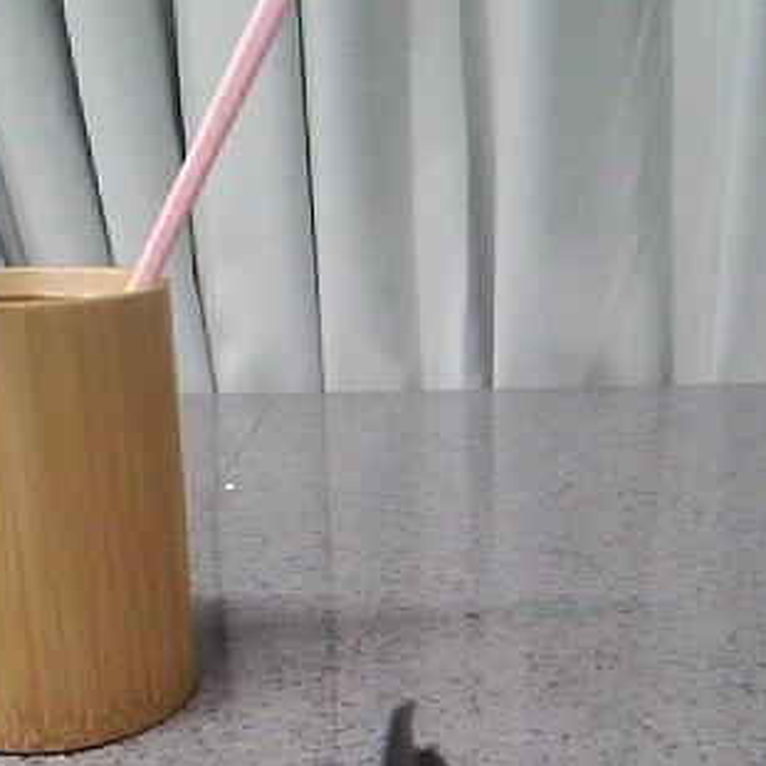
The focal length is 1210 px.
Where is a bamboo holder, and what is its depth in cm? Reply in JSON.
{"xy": [45, 510], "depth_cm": 33.1}
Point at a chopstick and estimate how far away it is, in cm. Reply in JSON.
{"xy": [218, 124], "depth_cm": 33.6}
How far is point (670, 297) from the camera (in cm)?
76.3
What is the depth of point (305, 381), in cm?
78.8
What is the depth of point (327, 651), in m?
0.414
